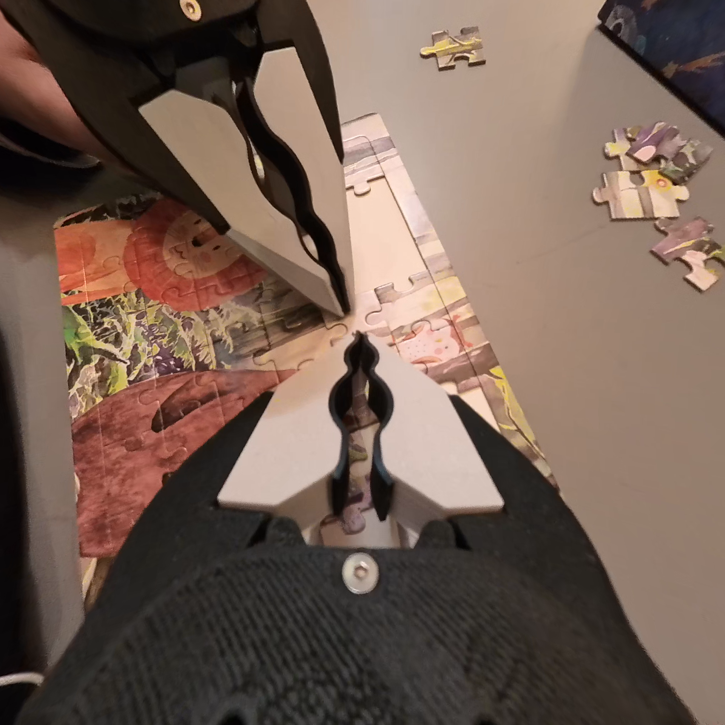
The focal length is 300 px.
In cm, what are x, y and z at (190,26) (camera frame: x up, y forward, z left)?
(10.5, 9.5, 5.4)

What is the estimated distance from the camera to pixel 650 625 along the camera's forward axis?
12.0 centimetres

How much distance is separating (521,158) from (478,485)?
0.654ft

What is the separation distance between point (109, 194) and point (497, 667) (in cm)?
28.0

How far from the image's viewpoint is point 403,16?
219 millimetres

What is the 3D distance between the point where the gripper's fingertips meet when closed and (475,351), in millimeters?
58

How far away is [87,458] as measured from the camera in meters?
0.153

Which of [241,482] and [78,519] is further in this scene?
[78,519]

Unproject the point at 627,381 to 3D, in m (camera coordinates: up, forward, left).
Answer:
(-0.009, 0.145, -0.126)

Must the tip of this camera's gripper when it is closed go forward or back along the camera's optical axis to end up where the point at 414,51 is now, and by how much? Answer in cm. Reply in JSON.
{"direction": "forward", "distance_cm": 5.7}

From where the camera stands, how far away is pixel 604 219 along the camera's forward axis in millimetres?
168

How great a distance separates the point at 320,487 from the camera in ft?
0.223

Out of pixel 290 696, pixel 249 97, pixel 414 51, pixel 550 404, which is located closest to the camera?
pixel 290 696

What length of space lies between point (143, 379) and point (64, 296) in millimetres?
77

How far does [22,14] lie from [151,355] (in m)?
0.124

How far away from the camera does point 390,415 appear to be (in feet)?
0.304

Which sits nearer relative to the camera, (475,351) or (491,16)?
(475,351)

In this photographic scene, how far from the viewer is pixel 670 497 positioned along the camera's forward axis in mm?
131

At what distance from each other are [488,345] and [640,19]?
8.93 inches

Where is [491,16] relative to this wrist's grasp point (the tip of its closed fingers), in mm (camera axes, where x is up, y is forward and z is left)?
(228, 60, -90)

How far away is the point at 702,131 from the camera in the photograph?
17.6 centimetres

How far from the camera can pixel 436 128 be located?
191mm

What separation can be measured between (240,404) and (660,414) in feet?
0.655

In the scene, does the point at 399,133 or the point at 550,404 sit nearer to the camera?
the point at 550,404

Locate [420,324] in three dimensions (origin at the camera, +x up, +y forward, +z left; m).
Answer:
(0.020, 0.160, -0.031)

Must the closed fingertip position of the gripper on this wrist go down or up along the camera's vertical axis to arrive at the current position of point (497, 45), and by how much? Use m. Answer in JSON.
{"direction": "up", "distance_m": 0.199}

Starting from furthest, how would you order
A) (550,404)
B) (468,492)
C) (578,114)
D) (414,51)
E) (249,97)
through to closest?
(414,51) > (578,114) > (550,404) > (249,97) > (468,492)
